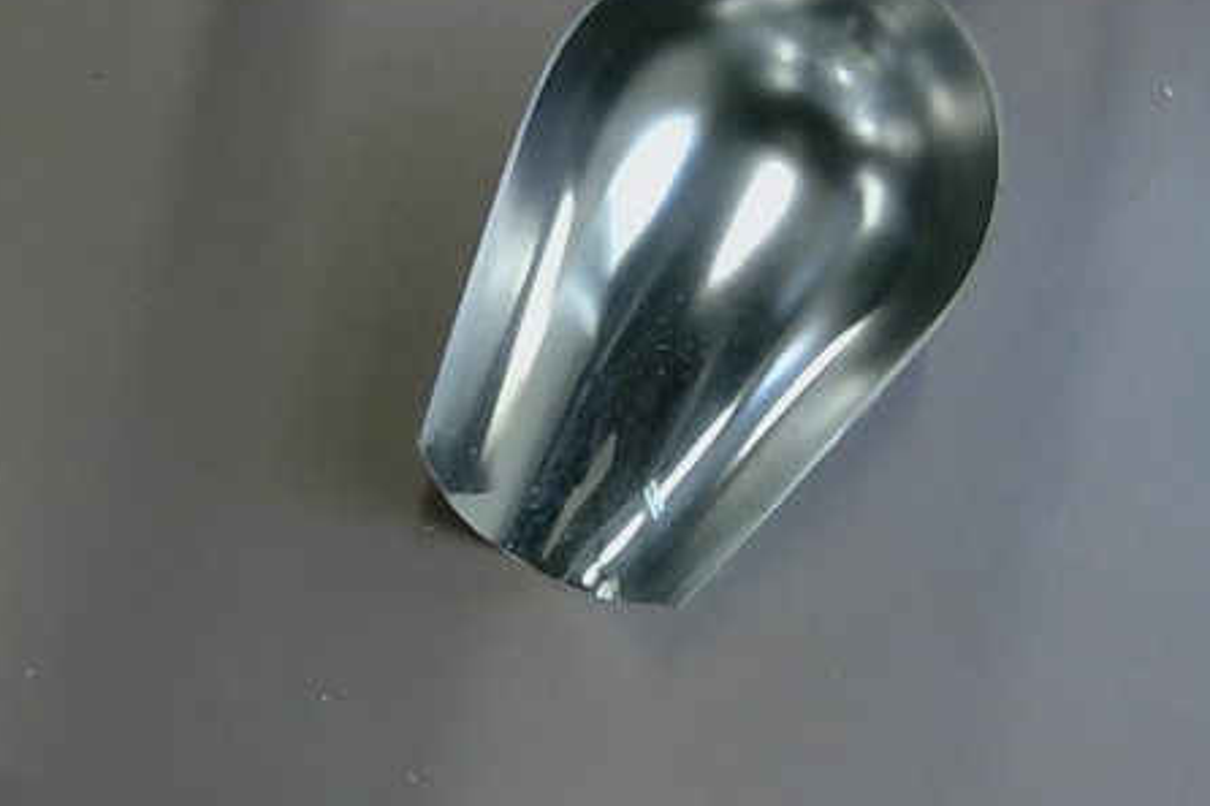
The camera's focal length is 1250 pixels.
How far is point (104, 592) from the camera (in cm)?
28.7
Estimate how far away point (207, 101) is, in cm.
29.5
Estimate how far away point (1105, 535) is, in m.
0.291
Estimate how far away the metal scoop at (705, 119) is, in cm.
25.5
